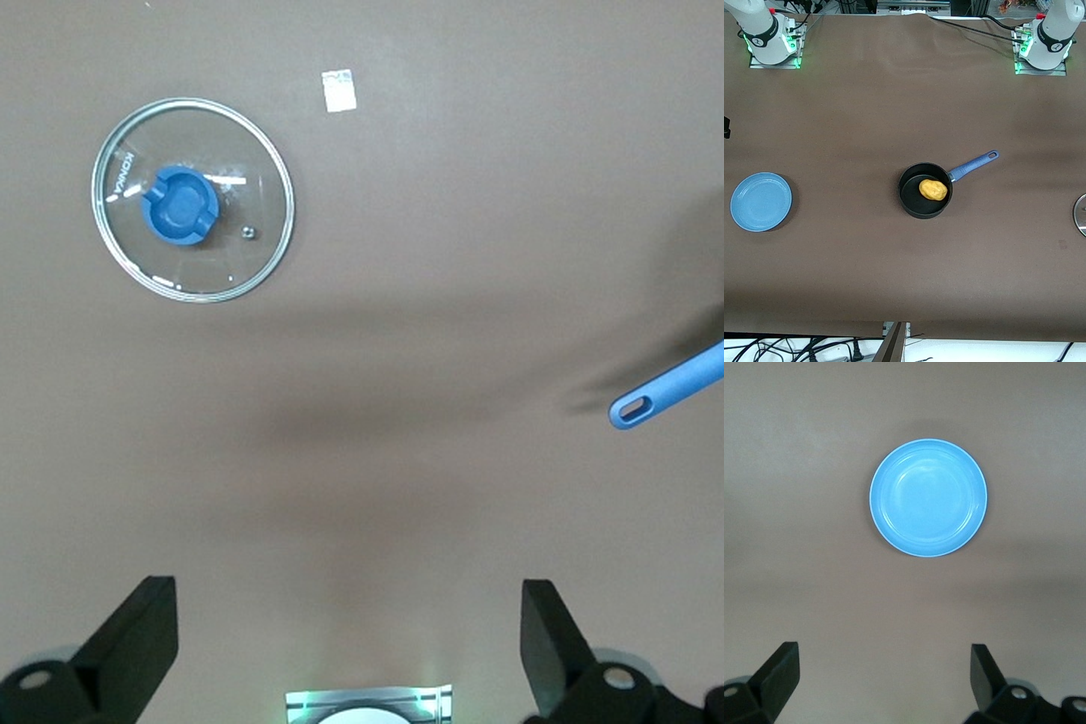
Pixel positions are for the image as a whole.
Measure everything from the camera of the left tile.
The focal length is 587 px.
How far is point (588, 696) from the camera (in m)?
0.10
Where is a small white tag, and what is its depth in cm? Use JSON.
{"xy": [338, 91], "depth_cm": 48.5}
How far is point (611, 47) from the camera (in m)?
0.48
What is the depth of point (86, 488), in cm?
59.0
